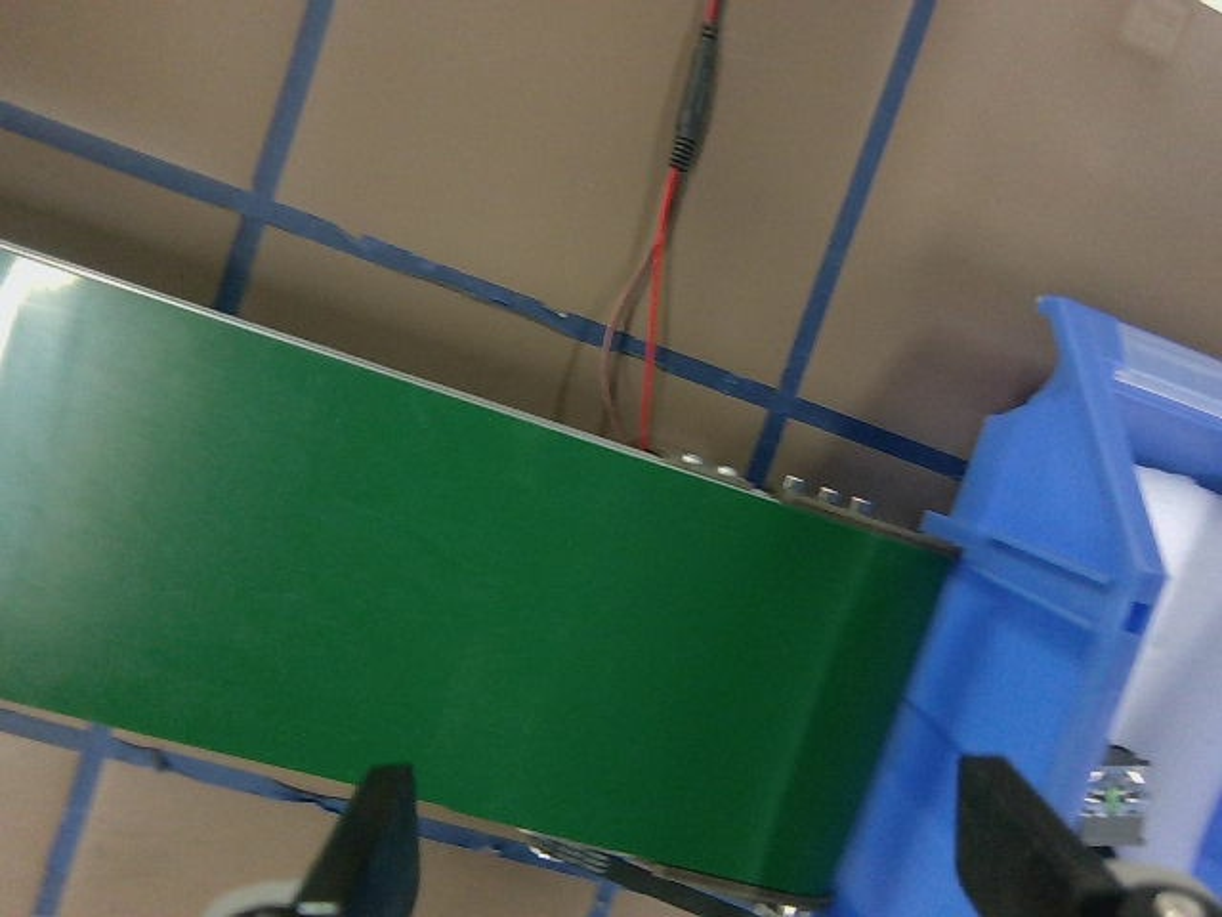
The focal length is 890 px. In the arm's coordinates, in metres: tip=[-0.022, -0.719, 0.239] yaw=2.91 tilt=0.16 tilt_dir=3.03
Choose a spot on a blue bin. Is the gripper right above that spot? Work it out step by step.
Blue bin: pixel (1045, 602)
Going straight down, the gripper lands at: (579, 581)
Gap right in the image: about 0.162 m
Gap up in the image: about -0.009 m
Image right, in the arm's axes = (cos(yaw), sin(yaw)) = (cos(2.91), sin(2.91)) = (-0.973, 0.230)
Image up, in the arm's axes = (-sin(yaw), cos(yaw)) = (-0.230, -0.973)
Move = gap right * image right + gap up * image up = 0.162 * (-0.973, 0.230) + (-0.009) * (-0.230, -0.973) = (-0.156, 0.046) m
Goal = tip + move = (-0.022, -0.719) + (-0.156, 0.046) = (-0.178, -0.673) m
Length of the move = sqrt((-0.156)^2 + 0.046^2) = 0.163 m
Lined up (within 0.02 m)? 0.163 >= 0.02, so no
